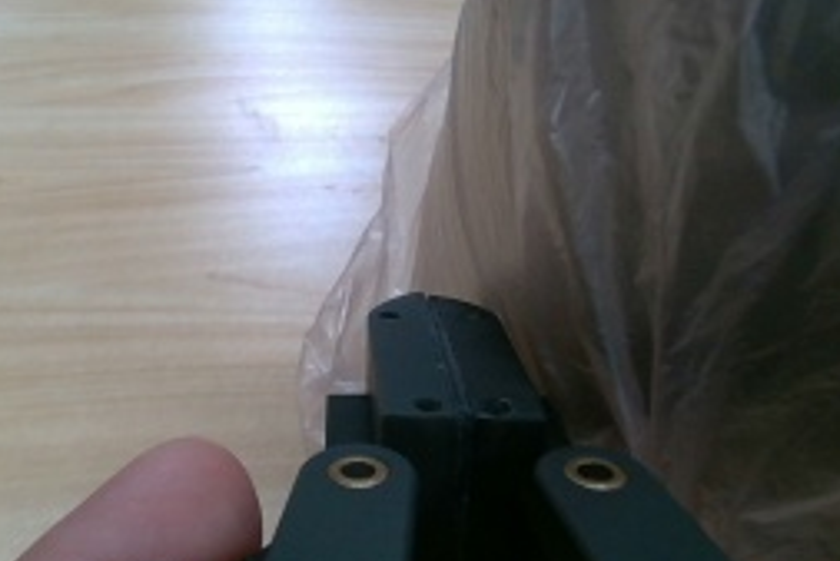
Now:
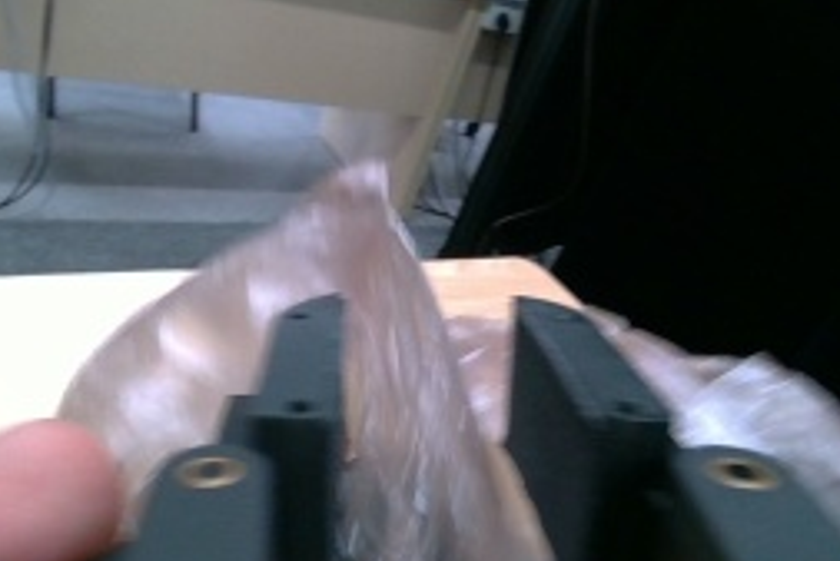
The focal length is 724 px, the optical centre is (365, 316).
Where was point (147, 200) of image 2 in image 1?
hidden
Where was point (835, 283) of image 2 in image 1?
out of view
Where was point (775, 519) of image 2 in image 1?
on the gripper
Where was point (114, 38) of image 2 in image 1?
out of view
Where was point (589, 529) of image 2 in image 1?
on the gripper
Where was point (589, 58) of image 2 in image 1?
out of view
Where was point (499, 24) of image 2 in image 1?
out of view
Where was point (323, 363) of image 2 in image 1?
on the gripper
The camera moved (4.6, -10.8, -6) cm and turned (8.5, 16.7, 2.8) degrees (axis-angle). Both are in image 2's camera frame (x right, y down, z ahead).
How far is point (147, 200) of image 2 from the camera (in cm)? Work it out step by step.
Match in image 1: hidden, so can't triangulate
Estimated depth: about 180.4 cm
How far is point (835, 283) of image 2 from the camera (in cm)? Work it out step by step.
Match in image 1: out of view, so can't triangulate
Estimated depth: about 127.6 cm
